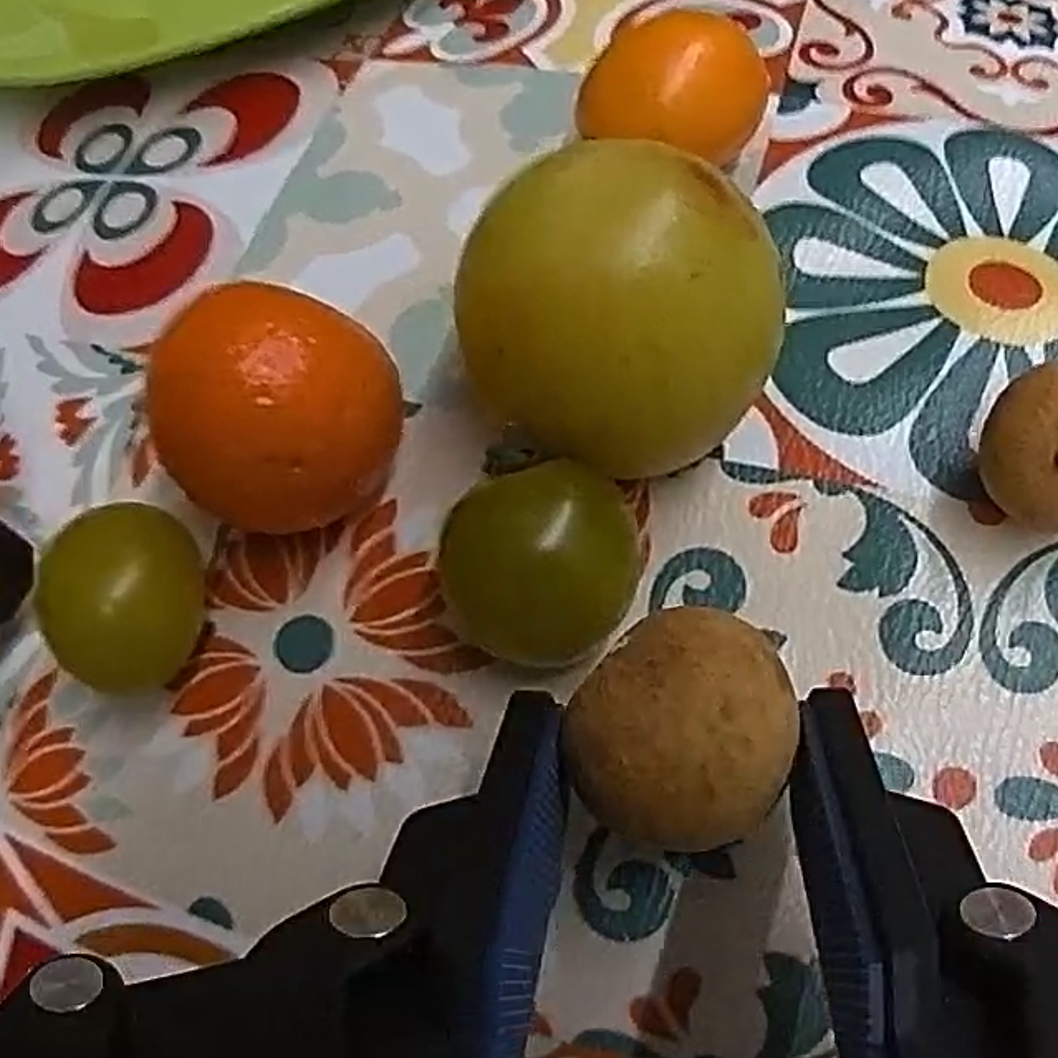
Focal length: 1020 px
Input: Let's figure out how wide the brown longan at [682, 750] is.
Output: 26 mm.
